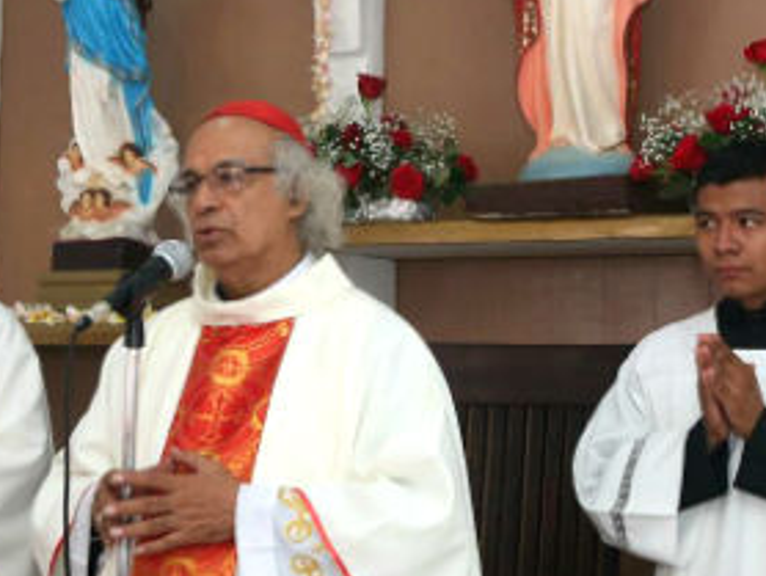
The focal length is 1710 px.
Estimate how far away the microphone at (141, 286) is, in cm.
303.9
